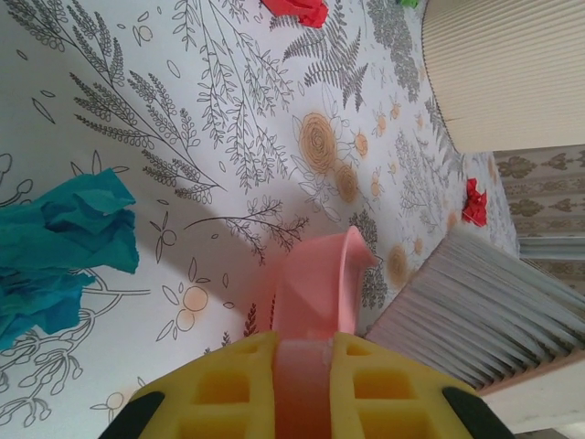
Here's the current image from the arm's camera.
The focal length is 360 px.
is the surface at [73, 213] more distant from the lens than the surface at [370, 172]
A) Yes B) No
B
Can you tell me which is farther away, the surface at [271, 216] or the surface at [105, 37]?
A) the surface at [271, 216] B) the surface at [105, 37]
A
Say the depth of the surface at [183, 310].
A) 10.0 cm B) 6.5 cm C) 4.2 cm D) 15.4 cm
D
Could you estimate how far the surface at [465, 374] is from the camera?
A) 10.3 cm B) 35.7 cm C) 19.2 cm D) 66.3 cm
C
